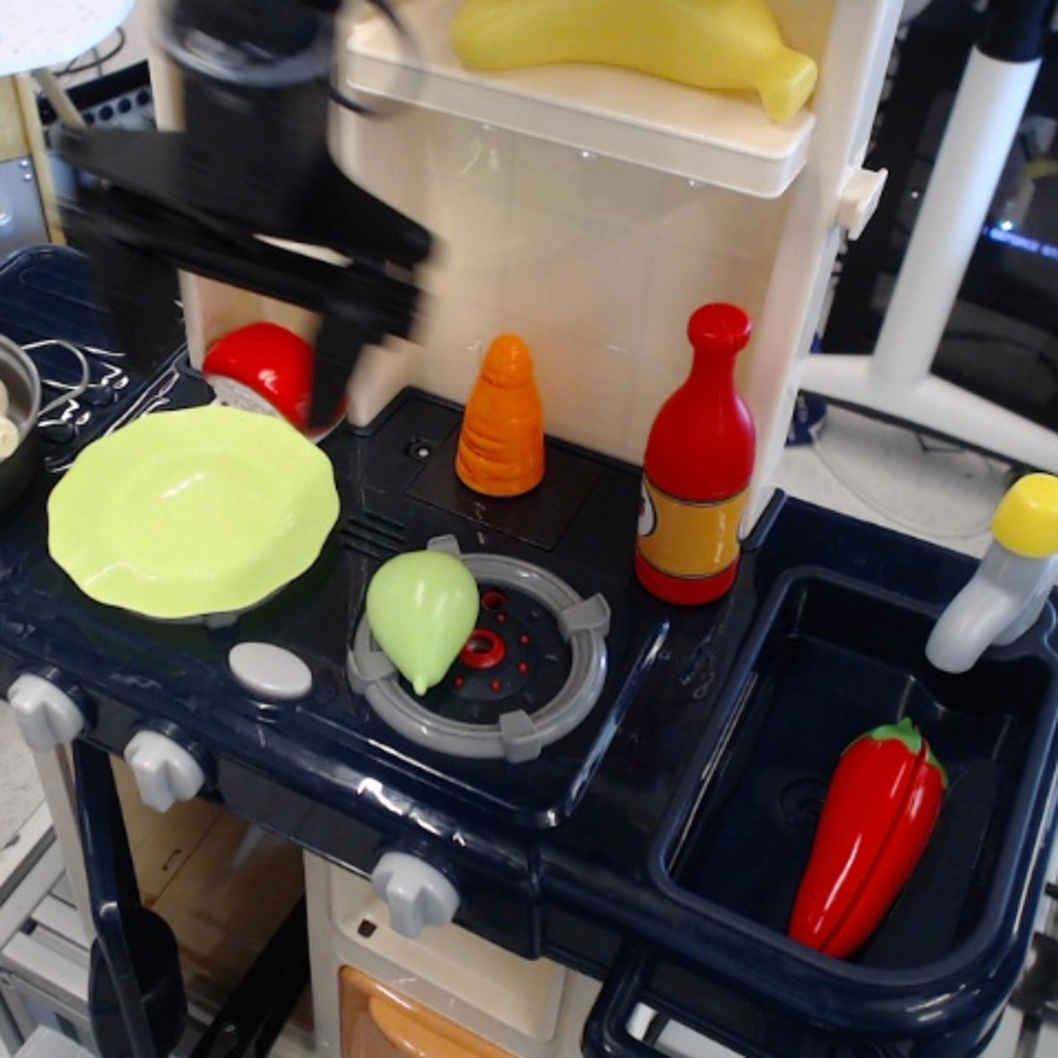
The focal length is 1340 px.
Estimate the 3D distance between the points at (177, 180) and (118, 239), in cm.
2.3
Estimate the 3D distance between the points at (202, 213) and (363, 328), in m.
0.050
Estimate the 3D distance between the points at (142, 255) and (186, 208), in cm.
2.4
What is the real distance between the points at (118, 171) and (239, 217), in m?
0.035
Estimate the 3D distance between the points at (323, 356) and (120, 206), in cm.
6.6
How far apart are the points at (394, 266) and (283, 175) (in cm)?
4.6
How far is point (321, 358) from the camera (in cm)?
36.0
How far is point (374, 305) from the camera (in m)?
0.348
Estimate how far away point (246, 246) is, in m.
0.358
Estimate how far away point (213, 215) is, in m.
0.337
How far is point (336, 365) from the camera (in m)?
0.360
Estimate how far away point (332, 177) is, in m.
0.352
